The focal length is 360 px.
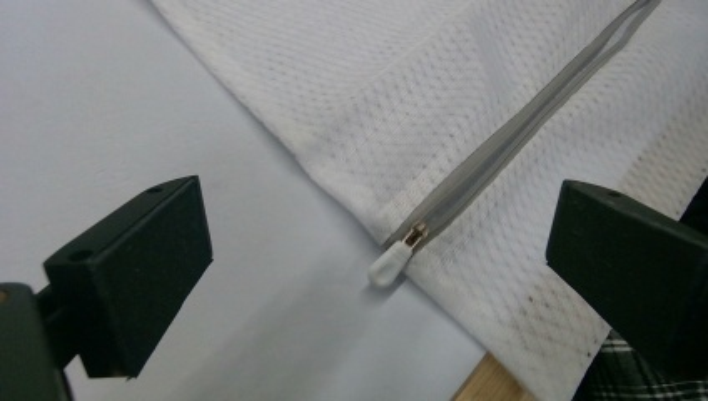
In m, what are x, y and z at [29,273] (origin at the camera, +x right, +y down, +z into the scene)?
(-0.122, 0.027, 0.135)

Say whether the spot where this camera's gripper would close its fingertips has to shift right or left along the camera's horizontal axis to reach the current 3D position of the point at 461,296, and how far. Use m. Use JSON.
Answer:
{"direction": "right", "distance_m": 0.033}

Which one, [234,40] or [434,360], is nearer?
[434,360]

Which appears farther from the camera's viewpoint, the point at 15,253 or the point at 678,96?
the point at 678,96

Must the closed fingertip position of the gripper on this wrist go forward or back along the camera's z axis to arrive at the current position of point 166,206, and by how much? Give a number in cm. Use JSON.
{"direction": "back", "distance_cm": 3.5}

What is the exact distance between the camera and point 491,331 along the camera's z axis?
0.14 meters

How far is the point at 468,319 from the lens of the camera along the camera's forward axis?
142 mm

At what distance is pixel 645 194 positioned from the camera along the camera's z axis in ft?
0.59

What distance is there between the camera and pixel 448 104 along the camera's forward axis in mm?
191

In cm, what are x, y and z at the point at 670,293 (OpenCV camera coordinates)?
(6.0, 1.7, 6.8)

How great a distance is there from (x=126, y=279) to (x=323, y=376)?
0.09 m

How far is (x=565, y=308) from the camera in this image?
14.9 centimetres

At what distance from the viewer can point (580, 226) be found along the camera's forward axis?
0.285ft

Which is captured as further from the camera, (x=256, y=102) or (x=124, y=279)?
(x=256, y=102)

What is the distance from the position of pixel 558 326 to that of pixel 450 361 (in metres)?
0.05

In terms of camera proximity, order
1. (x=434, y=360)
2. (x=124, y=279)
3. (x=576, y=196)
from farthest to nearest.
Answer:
(x=434, y=360) > (x=576, y=196) > (x=124, y=279)

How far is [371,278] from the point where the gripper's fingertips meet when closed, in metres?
0.05

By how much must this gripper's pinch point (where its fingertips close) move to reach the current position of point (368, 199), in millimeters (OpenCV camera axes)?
(-4, -2, 51)

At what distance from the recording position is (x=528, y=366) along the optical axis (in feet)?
0.46

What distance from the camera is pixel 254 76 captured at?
0.619 ft

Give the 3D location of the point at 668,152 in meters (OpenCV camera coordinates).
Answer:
(0.170, -0.026, 0.195)

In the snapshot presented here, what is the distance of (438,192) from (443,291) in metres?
0.04

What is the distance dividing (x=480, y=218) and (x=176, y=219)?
12.6 cm

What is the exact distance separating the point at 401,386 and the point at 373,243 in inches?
2.22

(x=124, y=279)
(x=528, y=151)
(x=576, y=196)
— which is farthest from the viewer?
(x=528, y=151)

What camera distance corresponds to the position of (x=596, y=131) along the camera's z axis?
0.19 metres

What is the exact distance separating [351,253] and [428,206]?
0.135ft
